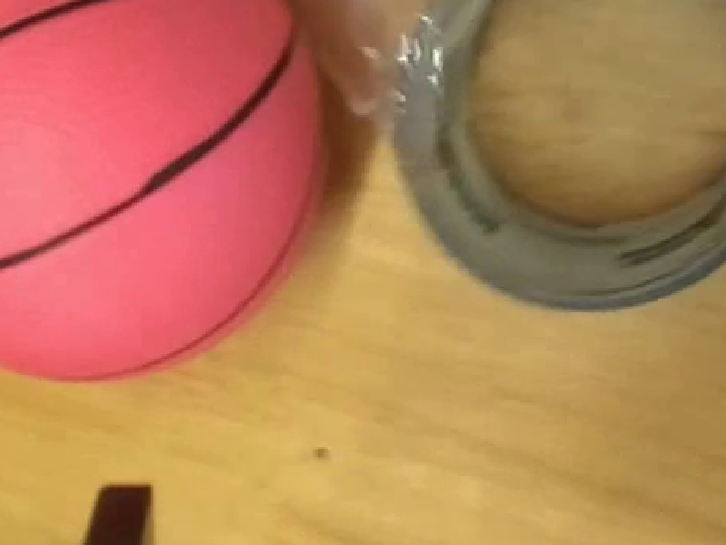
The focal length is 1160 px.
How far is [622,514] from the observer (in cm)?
35.0

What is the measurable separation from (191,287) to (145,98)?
45 millimetres

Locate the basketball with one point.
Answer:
(84, 134)

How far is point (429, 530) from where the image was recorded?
37.1 centimetres

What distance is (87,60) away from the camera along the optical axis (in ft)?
0.813

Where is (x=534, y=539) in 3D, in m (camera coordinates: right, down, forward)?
(0.053, 0.084, 0.362)

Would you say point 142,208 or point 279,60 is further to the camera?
point 279,60

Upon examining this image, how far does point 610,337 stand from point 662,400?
0.077 feet

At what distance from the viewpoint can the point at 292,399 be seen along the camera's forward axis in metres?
0.371

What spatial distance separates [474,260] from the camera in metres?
0.316

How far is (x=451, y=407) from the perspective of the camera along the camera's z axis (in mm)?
355

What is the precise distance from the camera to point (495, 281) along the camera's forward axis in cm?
31.2

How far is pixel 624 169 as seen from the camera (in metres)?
0.318

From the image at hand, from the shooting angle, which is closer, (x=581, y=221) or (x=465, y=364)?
(x=581, y=221)

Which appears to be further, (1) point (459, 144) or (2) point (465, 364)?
(2) point (465, 364)

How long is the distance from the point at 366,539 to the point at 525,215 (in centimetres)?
12.5

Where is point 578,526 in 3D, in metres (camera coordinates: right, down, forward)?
(0.065, 0.078, 0.356)

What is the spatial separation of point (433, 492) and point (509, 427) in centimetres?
3.5
